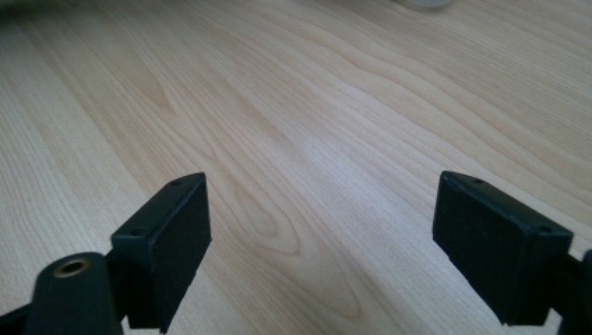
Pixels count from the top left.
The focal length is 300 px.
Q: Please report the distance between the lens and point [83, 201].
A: 15 cm.
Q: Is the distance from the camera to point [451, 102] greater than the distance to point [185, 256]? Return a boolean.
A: True
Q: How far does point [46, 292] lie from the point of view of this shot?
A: 5 cm.
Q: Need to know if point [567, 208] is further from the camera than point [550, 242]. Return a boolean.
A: True
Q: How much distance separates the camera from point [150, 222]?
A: 7 cm.
